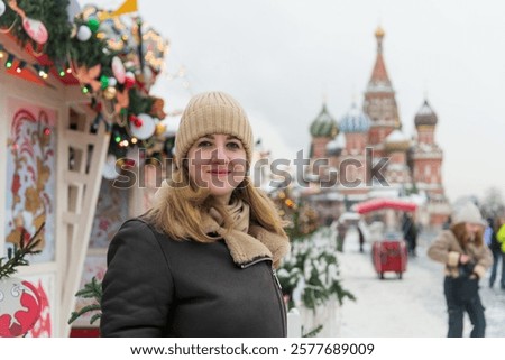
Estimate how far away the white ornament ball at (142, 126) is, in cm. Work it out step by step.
Endpoints: (142, 113), (142, 140)
True span ≈ 20.3 cm
Span in the image = 140 - 113 = 27 px
Focal length ≈ 720 px
Depth = focal length * true span / span in the image = 720 * 20.3 / 27 = 541.3 cm
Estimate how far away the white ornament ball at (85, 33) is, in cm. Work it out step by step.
Endpoints: (83, 24), (83, 41)
True span ≈ 10.9 cm
Span in the image = 41 - 24 = 17 px
Depth = focal length * true span / span in the image = 720 * 10.9 / 17 = 461.6 cm
